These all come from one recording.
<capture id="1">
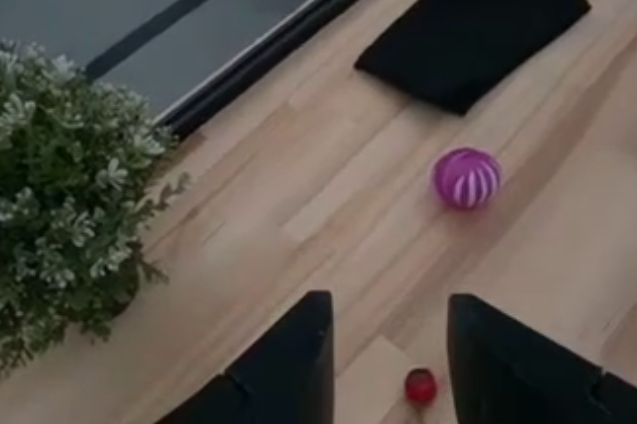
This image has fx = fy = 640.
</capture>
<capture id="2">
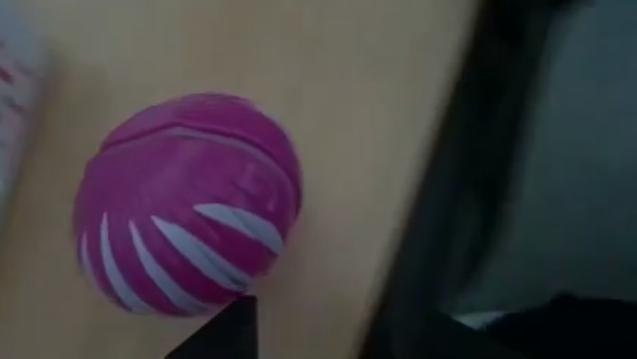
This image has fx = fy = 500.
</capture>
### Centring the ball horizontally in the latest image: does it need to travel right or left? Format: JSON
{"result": "right"}

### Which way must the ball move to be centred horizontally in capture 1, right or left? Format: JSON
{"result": "left"}

